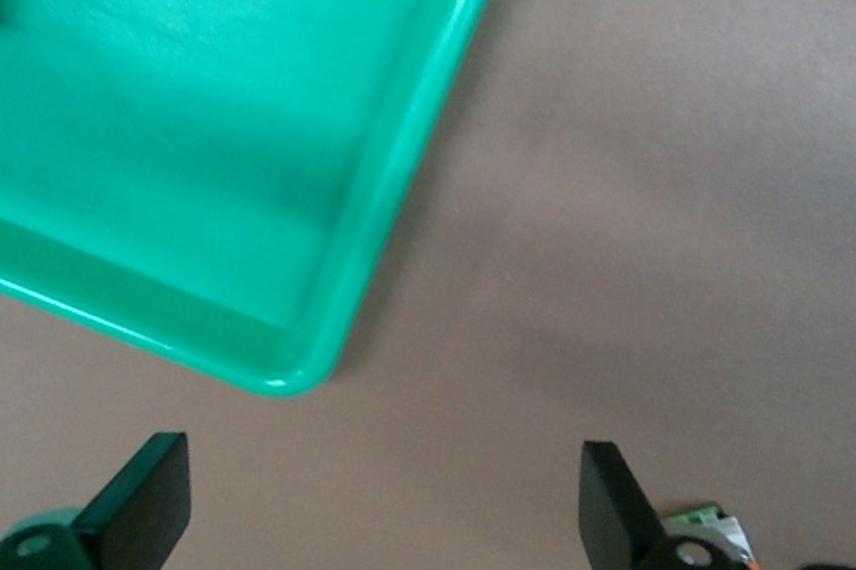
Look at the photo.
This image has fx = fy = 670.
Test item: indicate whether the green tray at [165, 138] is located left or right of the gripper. left
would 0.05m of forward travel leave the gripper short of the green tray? Yes.
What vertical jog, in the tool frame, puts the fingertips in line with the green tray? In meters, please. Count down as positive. -0.089
